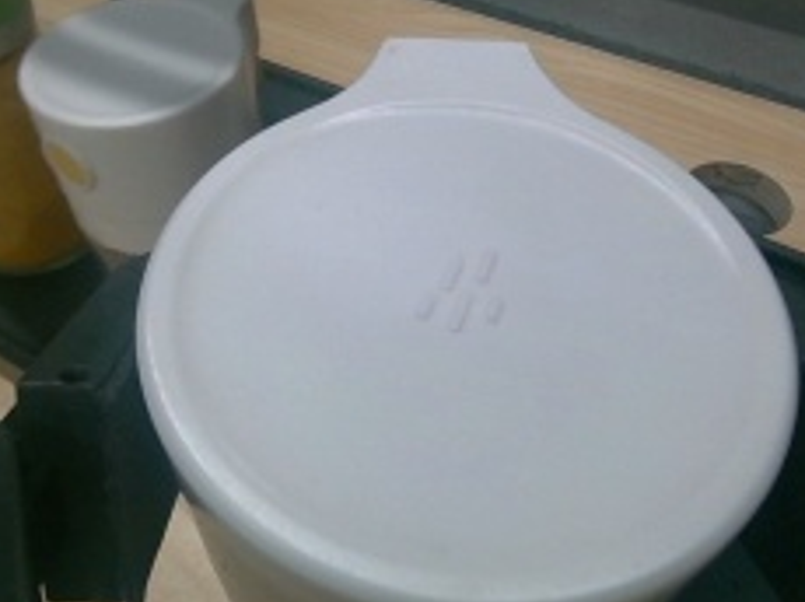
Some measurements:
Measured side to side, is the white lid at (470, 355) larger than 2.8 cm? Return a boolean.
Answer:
True
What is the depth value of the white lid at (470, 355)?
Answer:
6.9 cm
